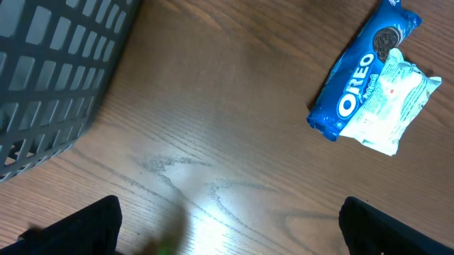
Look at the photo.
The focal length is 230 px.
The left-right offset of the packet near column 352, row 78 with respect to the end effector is 16 cm to the right.
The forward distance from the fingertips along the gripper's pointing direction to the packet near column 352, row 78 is 22 cm.
